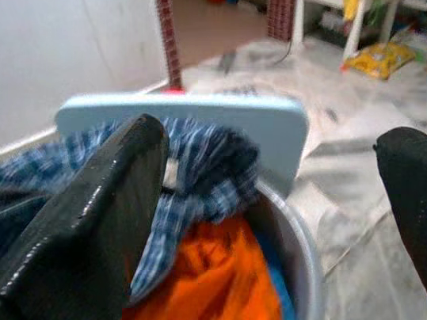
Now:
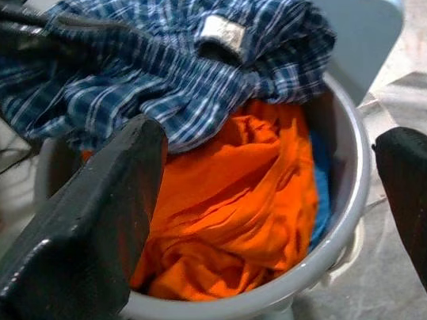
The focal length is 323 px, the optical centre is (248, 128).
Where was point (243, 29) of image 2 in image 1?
[176, 165]
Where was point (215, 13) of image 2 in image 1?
hidden
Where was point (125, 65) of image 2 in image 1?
hidden
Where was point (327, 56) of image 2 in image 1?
[255, 166]
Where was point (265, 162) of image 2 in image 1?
[225, 283]
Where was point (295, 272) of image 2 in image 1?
out of view
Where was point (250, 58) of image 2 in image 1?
[187, 187]
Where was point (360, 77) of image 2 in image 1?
[284, 169]
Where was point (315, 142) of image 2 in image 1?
[261, 242]
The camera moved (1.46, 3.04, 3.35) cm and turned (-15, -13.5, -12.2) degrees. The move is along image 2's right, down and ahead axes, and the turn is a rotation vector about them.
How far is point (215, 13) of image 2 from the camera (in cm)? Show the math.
Same point in image 1: hidden, so can't triangulate
Estimated depth ≈ 27.6 cm
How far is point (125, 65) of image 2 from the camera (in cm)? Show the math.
Same point in image 1: hidden, so can't triangulate
Estimated depth ≈ 25.4 cm
